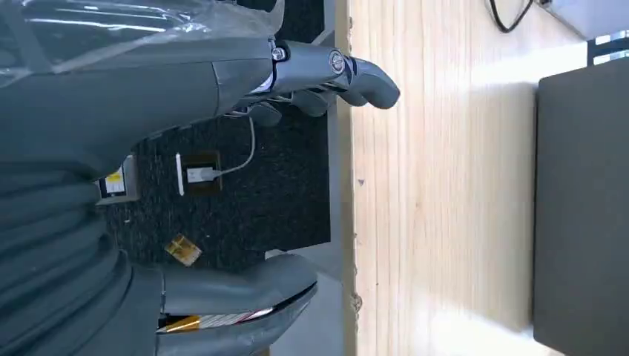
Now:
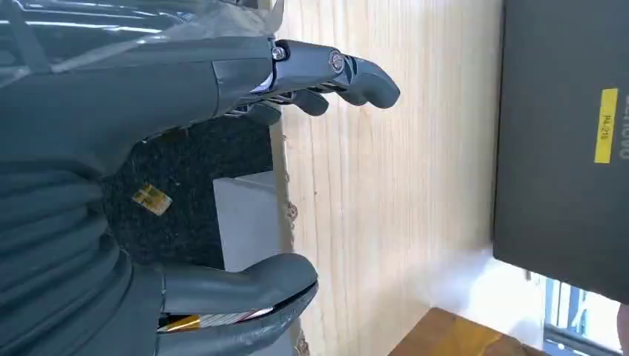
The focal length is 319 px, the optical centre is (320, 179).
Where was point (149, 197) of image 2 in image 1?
[180, 248]
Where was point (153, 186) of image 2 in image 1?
[185, 237]
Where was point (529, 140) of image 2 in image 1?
[567, 223]
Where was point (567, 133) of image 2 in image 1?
[606, 221]
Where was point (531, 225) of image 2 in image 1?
[574, 308]
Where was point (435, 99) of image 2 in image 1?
[478, 187]
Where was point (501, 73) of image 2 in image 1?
[534, 157]
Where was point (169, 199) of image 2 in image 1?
[199, 251]
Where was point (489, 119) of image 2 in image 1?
[526, 201]
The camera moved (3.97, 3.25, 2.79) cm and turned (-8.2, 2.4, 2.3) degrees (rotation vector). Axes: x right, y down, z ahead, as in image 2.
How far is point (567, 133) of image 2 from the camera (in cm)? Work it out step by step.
In image 1: (606, 221)
Lens distortion: small
Without the rotation = (606, 221) rotated by (8.2, -2.4, -2.3) degrees = (582, 164)
Disparity in y = 164 - 133 = 31 px
Pixels from centre = 164 - 179 = -15 px
Depth = (focal length * move down - pixels from centre * move ahead) / disparity = (319 * 3.25 - (-15) * 2.79) / 31 = (1036.75 - (-41.85)) / 31 = 1078.6 / 31 = 34.8 cm
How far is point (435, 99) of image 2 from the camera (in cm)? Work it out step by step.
In image 1: (478, 187)
Lens distortion: small
Without the rotation = (478, 187) rotated by (8.2, -2.4, -2.3) degrees = (462, 135)
Disparity in y = 135 - 99 = 36 px
Pixels from centre = 135 - 179 = -44 px
Depth = (focal length * move down - pixels from centre * move ahead) / disparity = (319 * 3.25 - (-44) * 2.79) / 36 = (1036.75 - (-122.76)) / 36 = 1159.51 / 36 = 32.2 cm
